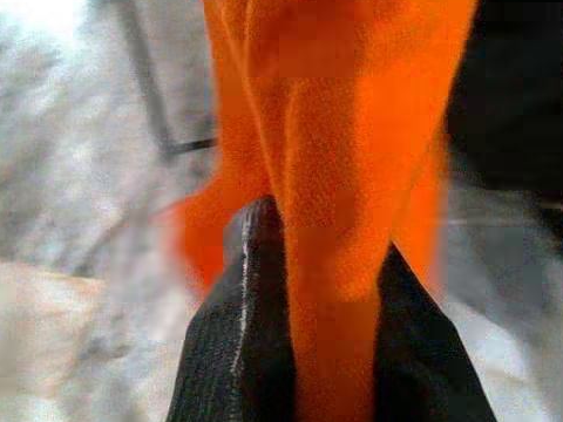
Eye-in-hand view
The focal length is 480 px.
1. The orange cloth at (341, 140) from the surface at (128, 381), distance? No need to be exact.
81 centimetres
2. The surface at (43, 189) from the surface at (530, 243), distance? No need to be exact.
95 centimetres
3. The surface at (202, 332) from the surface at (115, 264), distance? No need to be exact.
86 centimetres
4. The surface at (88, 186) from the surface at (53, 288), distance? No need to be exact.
22 centimetres
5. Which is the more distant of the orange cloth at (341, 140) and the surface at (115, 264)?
the surface at (115, 264)
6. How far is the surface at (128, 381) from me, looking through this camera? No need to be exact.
77 centimetres
